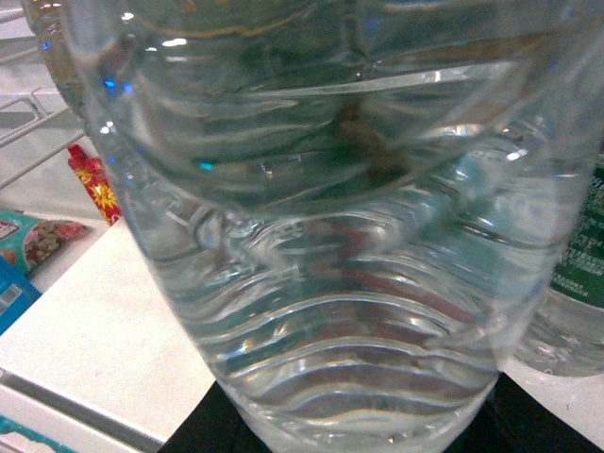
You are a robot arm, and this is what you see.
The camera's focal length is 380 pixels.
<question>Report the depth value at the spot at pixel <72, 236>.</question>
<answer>about 27.4 in</answer>
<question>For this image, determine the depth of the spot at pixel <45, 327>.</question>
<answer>about 10.4 in</answer>
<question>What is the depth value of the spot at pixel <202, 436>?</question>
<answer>about 2.4 in</answer>
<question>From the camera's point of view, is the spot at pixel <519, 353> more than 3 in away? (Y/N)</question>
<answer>Y</answer>
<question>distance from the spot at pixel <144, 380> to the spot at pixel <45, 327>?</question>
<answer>about 4.1 in</answer>
